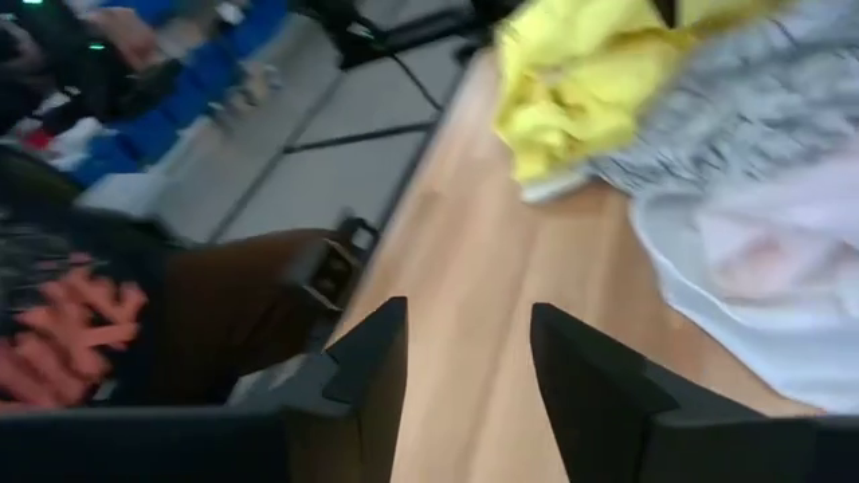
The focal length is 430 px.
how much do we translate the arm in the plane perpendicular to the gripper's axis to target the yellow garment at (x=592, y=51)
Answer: 10.1 cm right, then 7.6 cm up
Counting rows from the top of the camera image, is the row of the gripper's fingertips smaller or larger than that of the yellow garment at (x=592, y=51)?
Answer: Larger
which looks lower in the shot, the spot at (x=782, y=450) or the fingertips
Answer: The spot at (x=782, y=450)
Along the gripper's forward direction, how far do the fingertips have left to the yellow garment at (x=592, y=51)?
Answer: Approx. 22.7 cm
